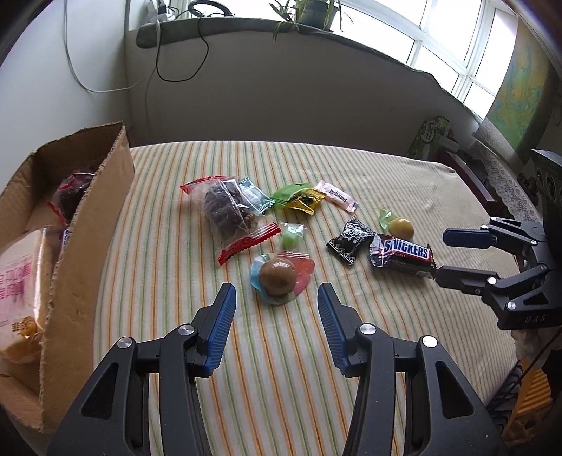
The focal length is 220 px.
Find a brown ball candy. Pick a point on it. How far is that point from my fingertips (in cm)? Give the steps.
Where the fingertips would meet: pixel (276, 289), depth ≈ 13.1 cm
Brown ball candy: pixel (278, 274), depth ≈ 14.4 cm
Ahead = object depth − fingertip depth = 14.4 − 13.1 = 1.3 cm
Right of the fingertips ≈ 0.1 cm
Down from the fingertips ≈ -0.6 cm
Straight-line distance = √(ahead² + right² + down²) = √(1.3² + 0.1² + (-0.6)²) = 1.4 cm
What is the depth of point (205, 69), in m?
0.437
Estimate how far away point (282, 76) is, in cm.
49.7
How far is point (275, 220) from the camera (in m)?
0.190
